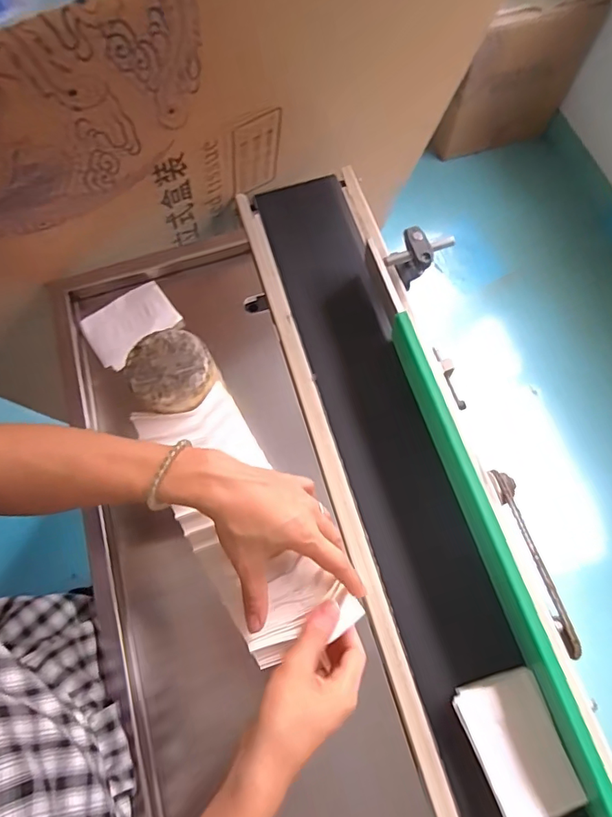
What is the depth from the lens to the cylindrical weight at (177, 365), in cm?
48.6
